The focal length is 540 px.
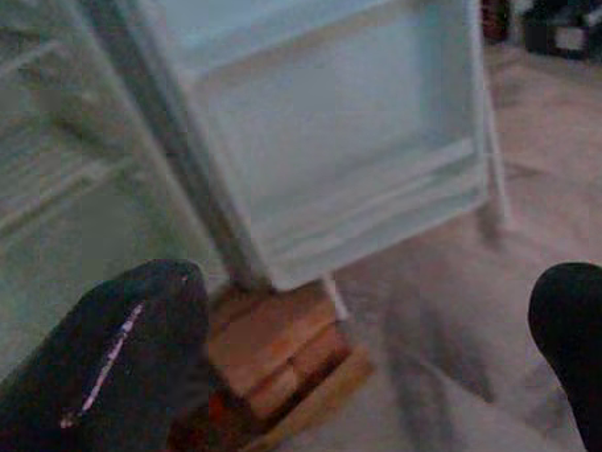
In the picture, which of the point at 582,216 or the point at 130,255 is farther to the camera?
the point at 582,216

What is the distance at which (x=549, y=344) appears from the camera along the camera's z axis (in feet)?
0.306

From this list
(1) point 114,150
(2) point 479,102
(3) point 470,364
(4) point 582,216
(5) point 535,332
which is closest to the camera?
(5) point 535,332

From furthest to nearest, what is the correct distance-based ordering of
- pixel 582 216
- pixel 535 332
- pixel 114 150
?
pixel 582 216 > pixel 114 150 > pixel 535 332

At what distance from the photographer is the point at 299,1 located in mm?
619

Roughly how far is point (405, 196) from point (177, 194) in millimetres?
319

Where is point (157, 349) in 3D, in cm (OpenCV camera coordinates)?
(-2.1, 1.8, 8.0)

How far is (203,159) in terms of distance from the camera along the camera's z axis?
2.119 ft

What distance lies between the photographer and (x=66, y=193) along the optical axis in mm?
763

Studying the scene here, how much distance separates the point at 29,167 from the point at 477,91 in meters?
0.641

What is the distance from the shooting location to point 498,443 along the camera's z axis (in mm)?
820

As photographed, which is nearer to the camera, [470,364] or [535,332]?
[535,332]

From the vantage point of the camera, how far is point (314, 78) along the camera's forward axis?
690 mm

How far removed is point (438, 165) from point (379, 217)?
109mm

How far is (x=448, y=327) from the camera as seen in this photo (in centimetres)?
98.7

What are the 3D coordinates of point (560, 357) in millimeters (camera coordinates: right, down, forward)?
(45, 23, 89)

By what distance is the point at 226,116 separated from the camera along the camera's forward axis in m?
0.694

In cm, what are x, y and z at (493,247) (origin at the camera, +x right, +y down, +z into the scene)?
(39.6, 4.5, 109.4)

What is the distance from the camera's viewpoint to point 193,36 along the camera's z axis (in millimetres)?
620

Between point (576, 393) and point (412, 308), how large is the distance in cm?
97.9

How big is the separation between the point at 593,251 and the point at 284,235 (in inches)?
25.77

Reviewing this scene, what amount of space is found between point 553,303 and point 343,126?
2.201 ft

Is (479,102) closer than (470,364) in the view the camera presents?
Yes
